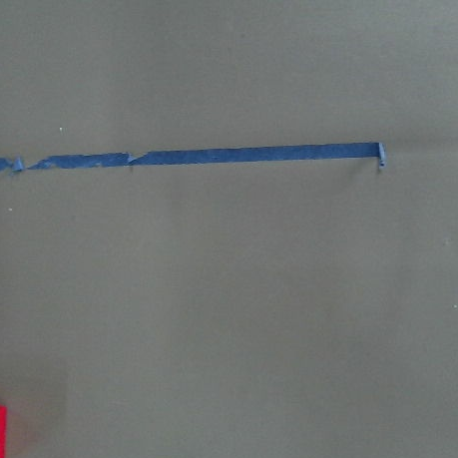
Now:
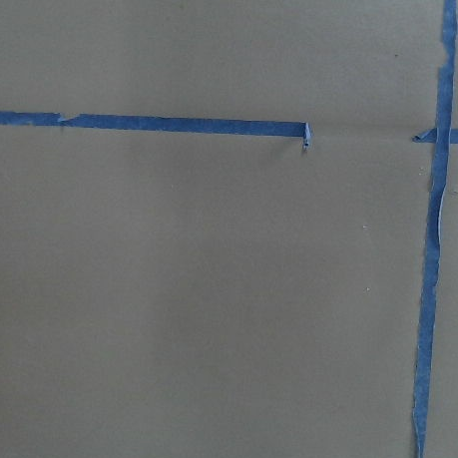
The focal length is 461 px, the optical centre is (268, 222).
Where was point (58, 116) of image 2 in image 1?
[126, 155]
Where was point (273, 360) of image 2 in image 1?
[363, 384]
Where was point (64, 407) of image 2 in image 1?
[155, 442]
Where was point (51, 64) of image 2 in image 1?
[115, 104]
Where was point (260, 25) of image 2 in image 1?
[324, 47]
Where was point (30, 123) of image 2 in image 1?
[99, 164]
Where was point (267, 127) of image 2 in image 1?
[339, 149]
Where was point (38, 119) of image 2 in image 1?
[107, 159]
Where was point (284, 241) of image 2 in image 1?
[365, 264]
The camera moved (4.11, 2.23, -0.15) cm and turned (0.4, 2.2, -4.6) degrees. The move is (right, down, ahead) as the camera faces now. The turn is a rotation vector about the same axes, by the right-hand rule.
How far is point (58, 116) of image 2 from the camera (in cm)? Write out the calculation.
Match in image 1: (126, 155)
Lens distortion: small
With the camera's turn undone = (126, 155) rotated by (-0.4, -2.2, 4.6) degrees = (112, 145)
Parallax in x = 112 − 58 = 54 px
Pixels from centre = 112 − 268 = -156 px
Depth = (focal length × move right − pixels from centre × move ahead) / parallax = (461 × 4.11 − (-156) × (-0.15)) / 54 = (1894.71 − 23.4) / 54 = 1871.31 / 54 = 34.7 cm
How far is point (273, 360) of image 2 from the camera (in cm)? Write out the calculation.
Match in image 1: (363, 384)
Lens distortion: small
With the camera's turn undone = (363, 384) rotated by (-0.4, -2.2, 4.6) degrees = (332, 393)
Parallax in x = 332 − 273 = 59 px
Pixels from centre = 332 − 268 = 64 px
Depth = (focal length × move right − pixels from centre × move ahead) / parallax = (461 × 4.11 − 64 × (-0.15)) / 59 = (1894.71 − (-9.6)) / 59 = 1904.31 / 59 = 32.3 cm
